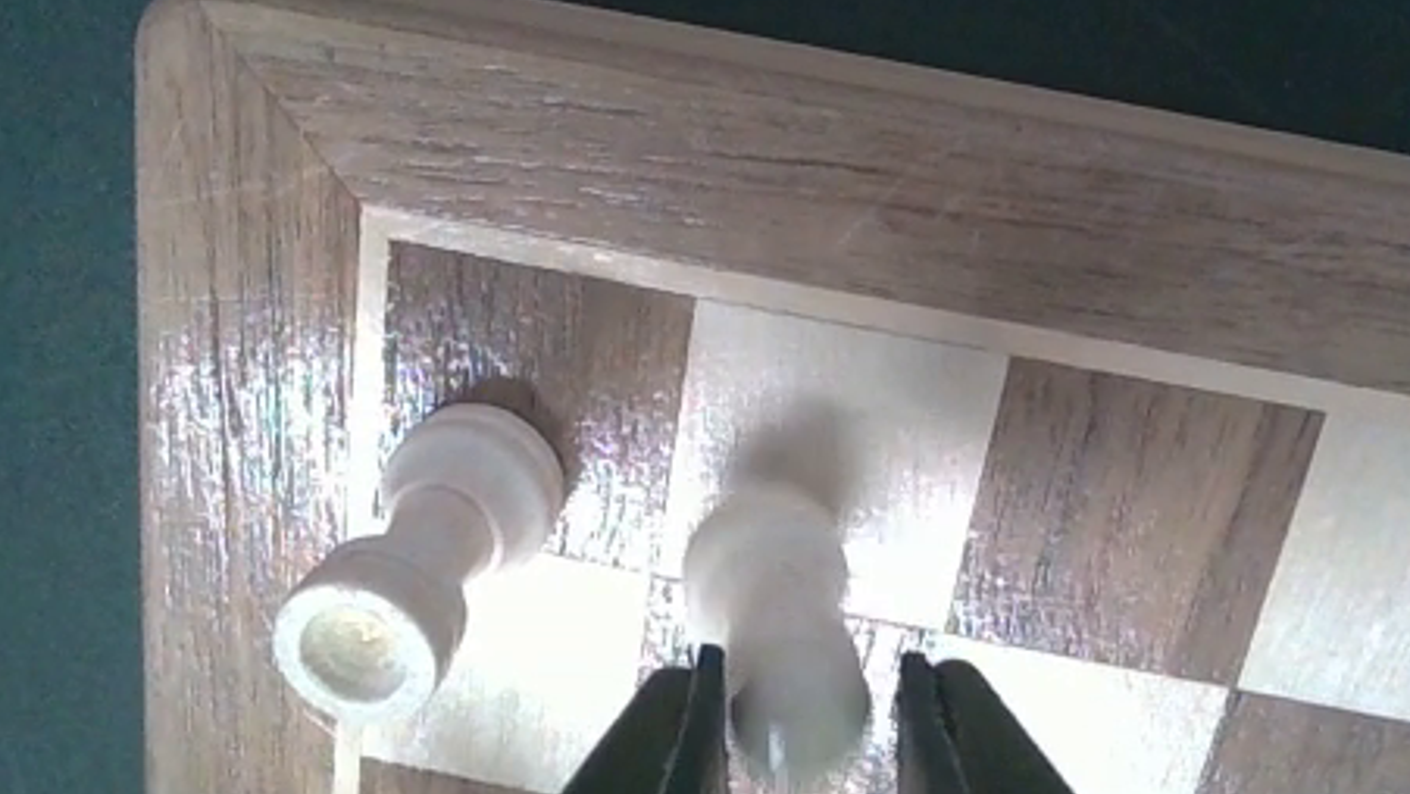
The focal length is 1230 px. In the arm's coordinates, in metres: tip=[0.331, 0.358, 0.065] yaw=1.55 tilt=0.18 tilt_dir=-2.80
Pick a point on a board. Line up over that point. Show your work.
Board: pixel (883, 201)
Spot straight below the gripper: (810, 723)
Gap right in the image ≈ 0.005 m
Gap up in the image ≈ 0.036 m
Image right, in the arm's axes = (cos(yaw), sin(yaw)) = (cos(1.55), sin(1.55)) = (0.021, 1.000)
Image up, in the arm's axes = (-sin(yaw), cos(yaw)) = (-1.000, 0.021)
Move = gap right · image right + gap up · image up = 0.005 · (0.021, 1.000) + 0.036 · (-1.000, 0.021) = (-0.036, 0.006) m
New position = tip + move = (0.331, 0.358) + (-0.036, 0.006) = (0.295, 0.364) m
Distance to move = √((-0.036)² + 0.006²) = 0.036 m
Already lined up (within 0.02 m)? 0.036 ≥ 0.02, so no
